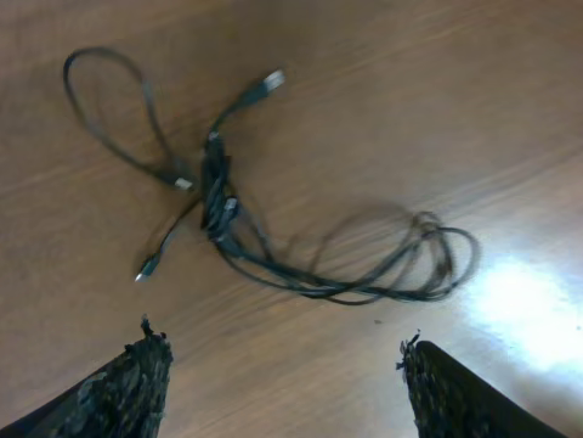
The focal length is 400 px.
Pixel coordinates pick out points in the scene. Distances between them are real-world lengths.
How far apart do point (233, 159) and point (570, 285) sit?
373 millimetres

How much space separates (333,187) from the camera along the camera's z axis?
0.366m

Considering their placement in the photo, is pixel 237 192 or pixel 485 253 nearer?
pixel 237 192

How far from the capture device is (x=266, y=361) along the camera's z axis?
13.93 inches

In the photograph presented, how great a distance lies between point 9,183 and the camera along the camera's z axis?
32.0cm

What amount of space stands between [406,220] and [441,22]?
202 mm

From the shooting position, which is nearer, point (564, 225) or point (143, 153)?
point (143, 153)

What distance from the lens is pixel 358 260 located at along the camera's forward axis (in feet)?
1.213

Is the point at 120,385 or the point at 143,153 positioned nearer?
the point at 120,385

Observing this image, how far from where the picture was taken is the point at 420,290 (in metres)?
0.380

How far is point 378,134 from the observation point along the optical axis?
375mm

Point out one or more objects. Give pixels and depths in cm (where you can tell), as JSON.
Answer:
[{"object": "cables", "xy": [232, 237]}, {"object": "knot", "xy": [215, 183], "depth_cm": 34.6}]

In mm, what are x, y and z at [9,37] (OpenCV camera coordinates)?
(-230, -148, 322)

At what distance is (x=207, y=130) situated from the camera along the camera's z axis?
1.139 feet

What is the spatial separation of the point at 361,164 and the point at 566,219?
23.6 cm

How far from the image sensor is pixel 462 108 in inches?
15.38

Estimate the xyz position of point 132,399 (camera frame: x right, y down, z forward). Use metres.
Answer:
(-0.030, 0.034, 0.074)

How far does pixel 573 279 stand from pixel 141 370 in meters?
0.471
